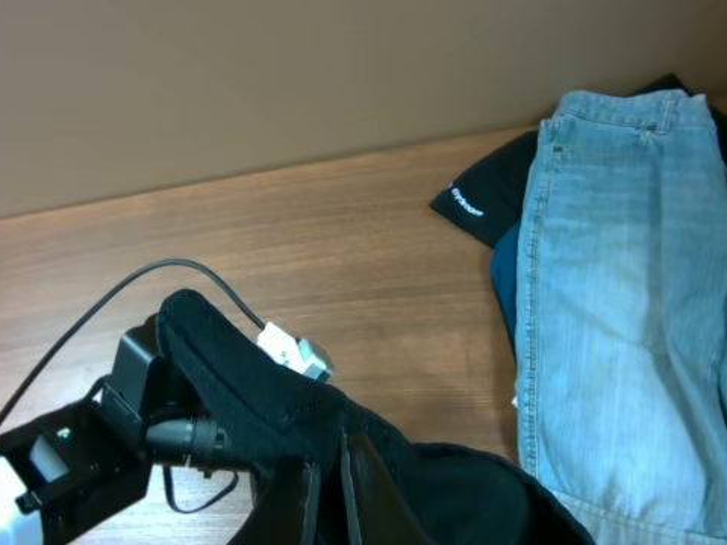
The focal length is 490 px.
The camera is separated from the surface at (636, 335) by 47.2 cm.
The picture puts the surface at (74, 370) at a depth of 62.0 cm.
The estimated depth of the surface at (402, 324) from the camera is 57.5 cm.
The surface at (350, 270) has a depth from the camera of 62.2 cm.
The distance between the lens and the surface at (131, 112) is 61.4 cm.
